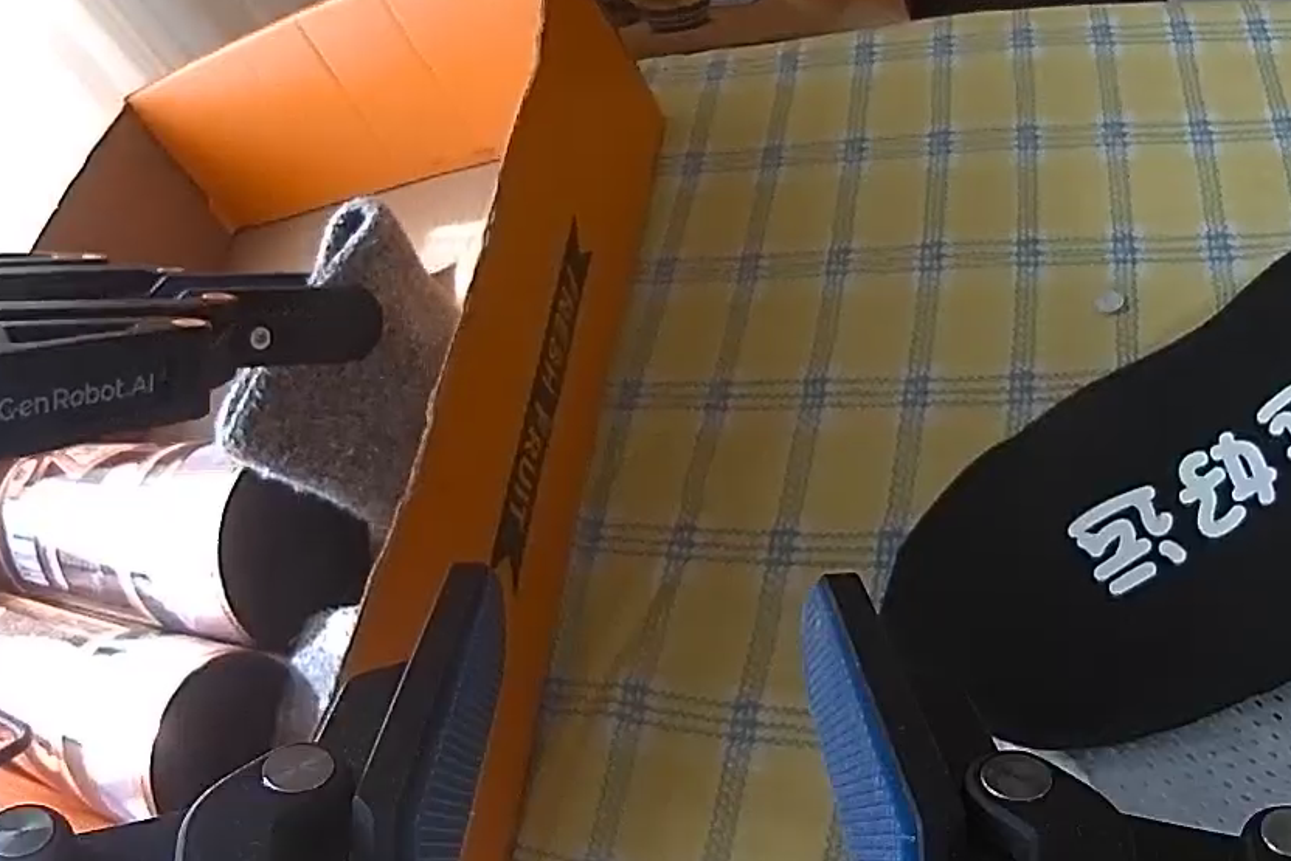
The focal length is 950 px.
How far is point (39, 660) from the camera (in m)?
0.239
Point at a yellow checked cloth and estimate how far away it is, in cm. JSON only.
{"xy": [986, 183], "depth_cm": 28.3}
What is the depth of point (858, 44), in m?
0.336
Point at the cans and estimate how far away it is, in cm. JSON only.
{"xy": [112, 522], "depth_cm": 25.9}
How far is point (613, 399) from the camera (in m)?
0.292
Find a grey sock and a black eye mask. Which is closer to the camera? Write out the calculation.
Grey sock: at (363, 401), depth ~ 23.0 cm
Black eye mask: at (1248, 509), depth ~ 16.4 cm
Depths: 16.4 < 23.0
Answer: black eye mask
